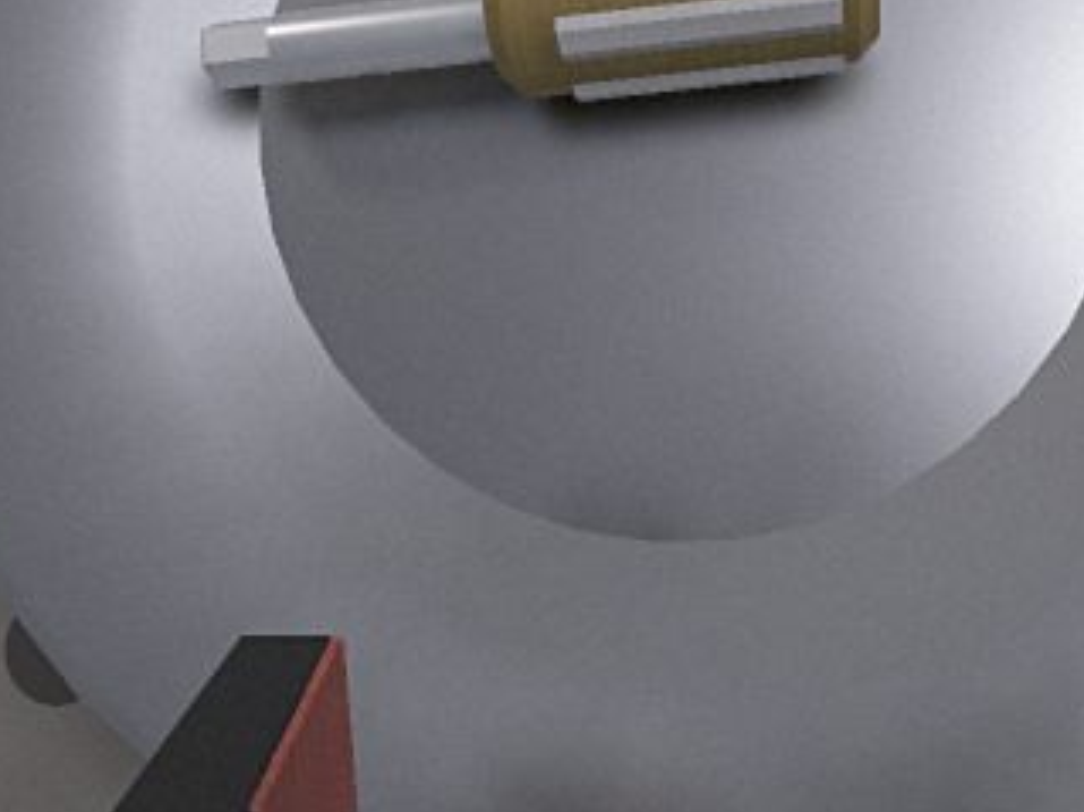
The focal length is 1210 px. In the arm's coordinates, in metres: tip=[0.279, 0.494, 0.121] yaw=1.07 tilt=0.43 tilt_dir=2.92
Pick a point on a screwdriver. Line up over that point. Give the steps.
Screwdriver: pixel (606, 8)
Going straight down, the gripper lands at: (809, 613)
Error right in the picture ≈ -0.025 m
Error up in the picture ≈ 0.077 m
Picture right, in the arm's axes = (cos(yaw), sin(yaw)) = (cos(1.07), sin(1.07)) = (0.480, 0.877)
Picture up, in the arm's axes = (-sin(yaw), cos(yaw)) = (-0.877, 0.480)
Move = error right × picture right + error up × picture up = -0.025 × (0.480, 0.877) + 0.077 × (-0.877, 0.480) = (-0.080, 0.015) m
New position = tip + move = (0.279, 0.494) + (-0.080, 0.015) = (0.199, 0.509) m
Distance to move = √((-0.080)² + 0.015²) = 0.081 m
Lined up to begin with (within 0.02 m)? 0.081 ≥ 0.02, so no
